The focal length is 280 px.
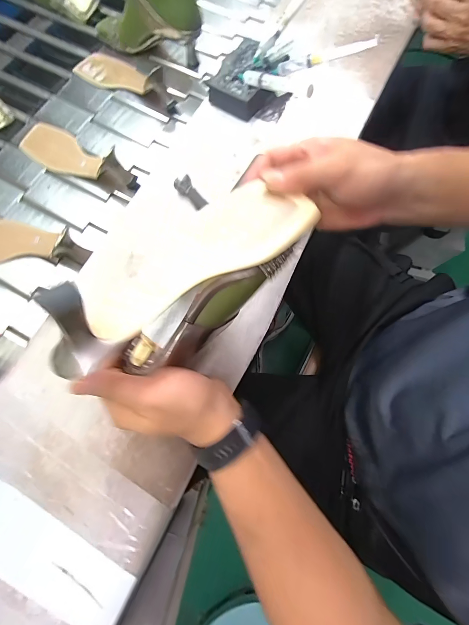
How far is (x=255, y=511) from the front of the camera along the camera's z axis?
23.3cm

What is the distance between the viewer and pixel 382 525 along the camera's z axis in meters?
0.309

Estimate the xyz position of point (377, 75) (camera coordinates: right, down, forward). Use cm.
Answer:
(25.3, -42.1, 45.3)

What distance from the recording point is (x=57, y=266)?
42.9 centimetres

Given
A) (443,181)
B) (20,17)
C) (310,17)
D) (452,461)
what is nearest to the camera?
(452,461)

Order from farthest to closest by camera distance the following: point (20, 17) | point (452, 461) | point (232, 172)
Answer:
point (20, 17) > point (232, 172) > point (452, 461)

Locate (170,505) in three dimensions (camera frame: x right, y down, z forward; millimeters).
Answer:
(-67, 201, 306)

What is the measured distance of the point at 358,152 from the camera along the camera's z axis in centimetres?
21.7

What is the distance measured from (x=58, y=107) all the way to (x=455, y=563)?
30.86 inches

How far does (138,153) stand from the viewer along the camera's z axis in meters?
0.476

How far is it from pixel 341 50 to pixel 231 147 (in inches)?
7.34

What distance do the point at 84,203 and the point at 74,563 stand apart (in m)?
0.467

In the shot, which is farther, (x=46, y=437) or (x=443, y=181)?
(x=46, y=437)

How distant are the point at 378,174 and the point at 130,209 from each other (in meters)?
0.362

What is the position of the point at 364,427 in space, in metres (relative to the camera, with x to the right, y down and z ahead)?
(0.159, 0.138, 0.345)

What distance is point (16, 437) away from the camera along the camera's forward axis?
31.7 centimetres

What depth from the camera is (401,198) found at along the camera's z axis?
0.788ft

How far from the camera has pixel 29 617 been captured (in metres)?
0.280

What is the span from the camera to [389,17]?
1.592ft

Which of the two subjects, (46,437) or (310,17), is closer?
(46,437)

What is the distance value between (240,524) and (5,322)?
411mm

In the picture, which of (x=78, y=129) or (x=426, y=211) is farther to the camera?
(x=78, y=129)

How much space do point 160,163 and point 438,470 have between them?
543 millimetres
